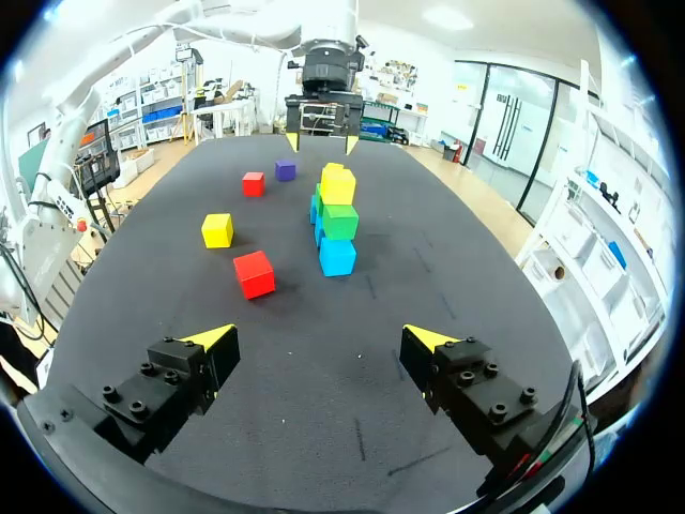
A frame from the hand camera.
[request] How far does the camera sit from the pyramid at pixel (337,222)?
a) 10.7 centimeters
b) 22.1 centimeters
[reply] b
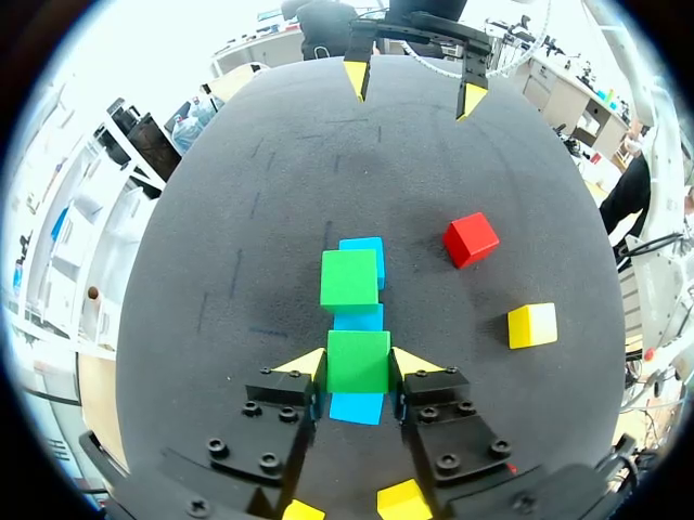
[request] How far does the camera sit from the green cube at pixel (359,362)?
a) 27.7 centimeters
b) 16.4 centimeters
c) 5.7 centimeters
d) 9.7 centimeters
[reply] d
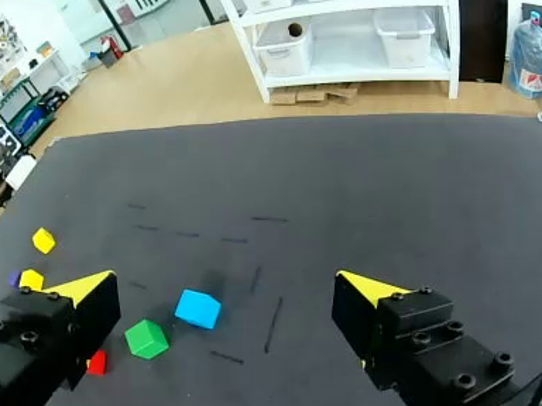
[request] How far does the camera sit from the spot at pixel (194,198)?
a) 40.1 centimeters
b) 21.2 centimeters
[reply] a
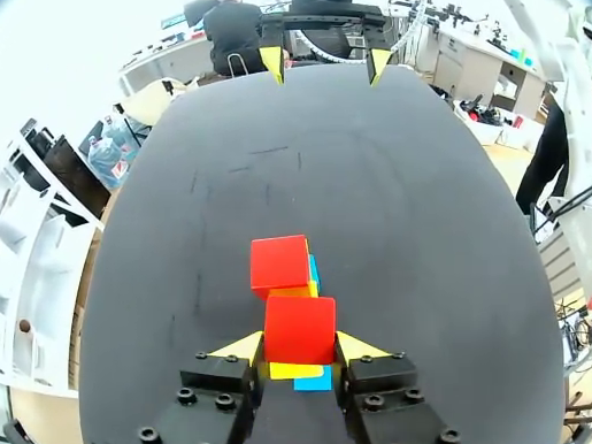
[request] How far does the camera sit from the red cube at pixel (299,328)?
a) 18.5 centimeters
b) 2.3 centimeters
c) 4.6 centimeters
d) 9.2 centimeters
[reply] d
